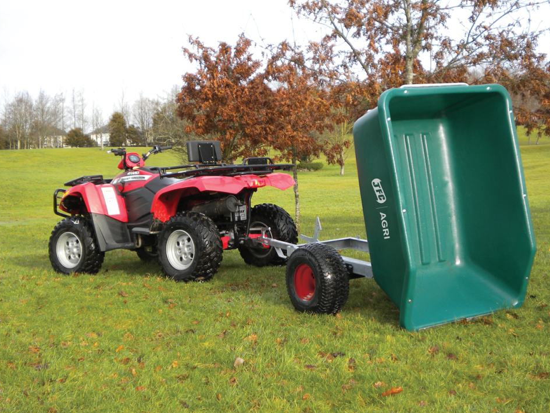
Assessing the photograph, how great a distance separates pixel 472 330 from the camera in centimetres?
410

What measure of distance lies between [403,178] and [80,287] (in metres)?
4.21

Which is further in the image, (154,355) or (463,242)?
(463,242)

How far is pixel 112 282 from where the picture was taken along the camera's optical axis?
21.4ft

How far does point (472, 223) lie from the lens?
4966 millimetres

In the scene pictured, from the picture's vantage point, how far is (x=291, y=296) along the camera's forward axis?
194 inches

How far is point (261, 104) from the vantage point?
33.9ft

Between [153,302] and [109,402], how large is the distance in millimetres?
2327

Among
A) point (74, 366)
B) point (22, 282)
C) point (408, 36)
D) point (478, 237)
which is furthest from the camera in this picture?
point (408, 36)

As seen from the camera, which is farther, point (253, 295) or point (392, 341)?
point (253, 295)

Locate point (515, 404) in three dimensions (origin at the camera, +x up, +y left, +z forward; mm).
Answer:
(-1181, -1435, 2920)

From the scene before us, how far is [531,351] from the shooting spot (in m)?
3.59

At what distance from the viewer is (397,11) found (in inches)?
383

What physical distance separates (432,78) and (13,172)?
131 feet

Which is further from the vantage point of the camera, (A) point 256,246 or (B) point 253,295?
(A) point 256,246

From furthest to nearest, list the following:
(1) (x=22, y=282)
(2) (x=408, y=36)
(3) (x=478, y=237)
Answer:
(2) (x=408, y=36) → (1) (x=22, y=282) → (3) (x=478, y=237)

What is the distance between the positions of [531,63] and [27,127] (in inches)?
3025

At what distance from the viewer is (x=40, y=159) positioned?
5357 centimetres

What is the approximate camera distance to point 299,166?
4225 cm

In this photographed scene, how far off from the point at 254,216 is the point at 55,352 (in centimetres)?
380

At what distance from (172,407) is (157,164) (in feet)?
164

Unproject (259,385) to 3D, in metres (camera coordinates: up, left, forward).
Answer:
(-1.21, 0.11, 3.32)

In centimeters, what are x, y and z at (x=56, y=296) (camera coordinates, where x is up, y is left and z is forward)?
(-105, 255, 574)
